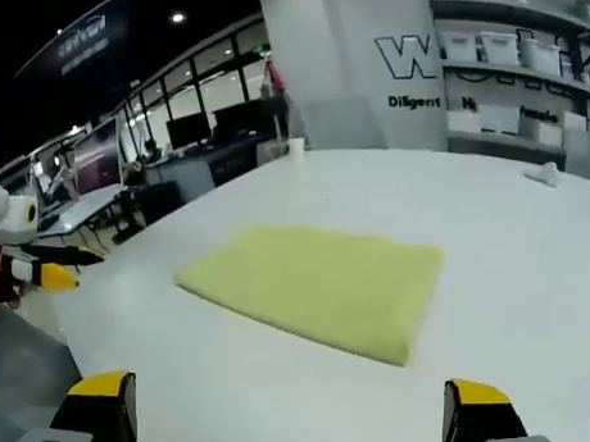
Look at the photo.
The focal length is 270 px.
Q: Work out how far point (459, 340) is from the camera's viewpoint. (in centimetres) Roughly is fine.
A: 22 cm.
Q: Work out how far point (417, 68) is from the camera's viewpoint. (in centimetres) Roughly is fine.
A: 211 cm.
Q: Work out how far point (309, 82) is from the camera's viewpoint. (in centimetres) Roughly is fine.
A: 251 cm.
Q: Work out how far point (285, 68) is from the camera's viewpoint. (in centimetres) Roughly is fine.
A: 255 cm.
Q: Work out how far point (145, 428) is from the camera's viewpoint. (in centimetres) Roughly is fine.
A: 18 cm.
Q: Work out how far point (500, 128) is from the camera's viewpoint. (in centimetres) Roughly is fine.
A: 164 cm.
